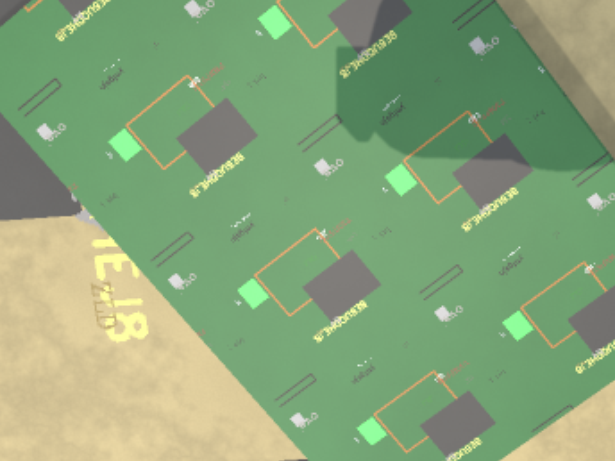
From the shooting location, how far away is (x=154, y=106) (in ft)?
1.193

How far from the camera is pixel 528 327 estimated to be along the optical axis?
1.194ft

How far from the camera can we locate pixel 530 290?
1.183ft

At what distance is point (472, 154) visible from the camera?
352 mm

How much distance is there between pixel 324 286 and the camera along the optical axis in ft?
1.216

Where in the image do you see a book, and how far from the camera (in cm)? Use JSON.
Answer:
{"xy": [342, 165], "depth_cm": 35.9}
